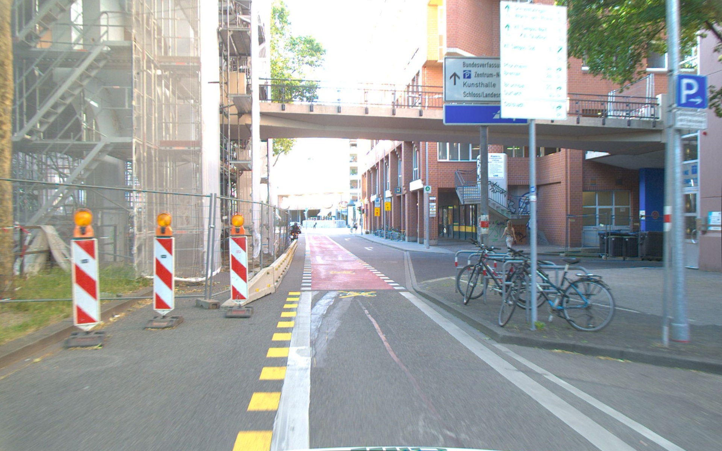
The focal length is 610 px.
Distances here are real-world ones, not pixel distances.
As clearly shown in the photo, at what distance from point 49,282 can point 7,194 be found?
197 cm

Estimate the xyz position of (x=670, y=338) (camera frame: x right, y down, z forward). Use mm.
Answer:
(3963, 1458, 7932)

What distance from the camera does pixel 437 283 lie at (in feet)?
53.0

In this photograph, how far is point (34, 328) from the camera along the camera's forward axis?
7900mm

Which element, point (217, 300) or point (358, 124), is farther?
point (358, 124)

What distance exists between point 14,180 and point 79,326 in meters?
3.22

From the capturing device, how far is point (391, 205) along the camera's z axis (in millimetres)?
54353

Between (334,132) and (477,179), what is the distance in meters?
18.1

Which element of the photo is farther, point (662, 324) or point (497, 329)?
point (662, 324)

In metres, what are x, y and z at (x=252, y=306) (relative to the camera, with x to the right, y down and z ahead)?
(-1.99, 1.41, 10.55)

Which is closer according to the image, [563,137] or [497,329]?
[497,329]

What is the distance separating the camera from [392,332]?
349 inches

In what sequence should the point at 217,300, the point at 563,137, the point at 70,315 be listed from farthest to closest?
the point at 563,137
the point at 217,300
the point at 70,315

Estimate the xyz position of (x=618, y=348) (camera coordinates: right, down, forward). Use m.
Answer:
(3.05, 1.46, 7.36)

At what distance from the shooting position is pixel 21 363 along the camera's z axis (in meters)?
6.69

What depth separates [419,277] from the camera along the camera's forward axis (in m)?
18.0

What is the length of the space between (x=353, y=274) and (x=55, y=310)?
34.9 feet

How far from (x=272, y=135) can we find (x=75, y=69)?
10.4 meters

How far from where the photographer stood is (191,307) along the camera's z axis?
36.9 ft

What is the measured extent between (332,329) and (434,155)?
31.5 meters

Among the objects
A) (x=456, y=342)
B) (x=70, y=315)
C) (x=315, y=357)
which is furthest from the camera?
(x=70, y=315)

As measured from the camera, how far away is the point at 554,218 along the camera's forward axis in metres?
35.6

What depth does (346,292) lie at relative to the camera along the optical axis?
14.0 meters
